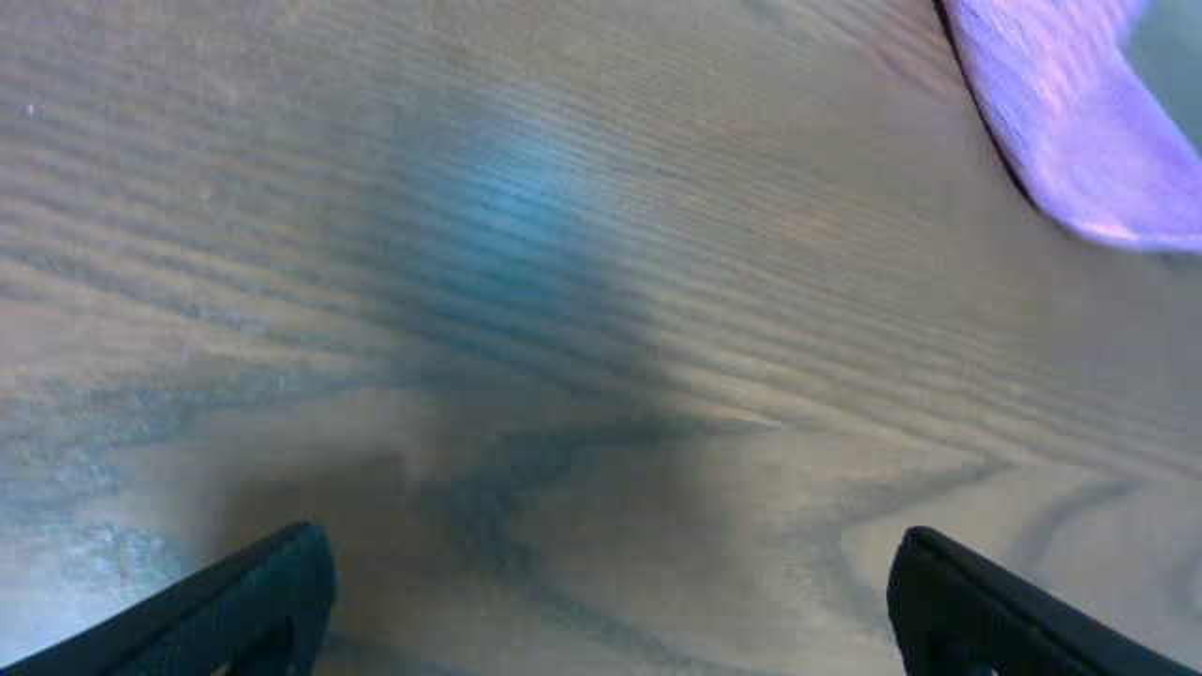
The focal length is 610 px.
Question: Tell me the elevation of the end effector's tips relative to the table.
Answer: The drop is 6.7 centimeters.

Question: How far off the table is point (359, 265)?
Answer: It's 0.0 centimeters up.

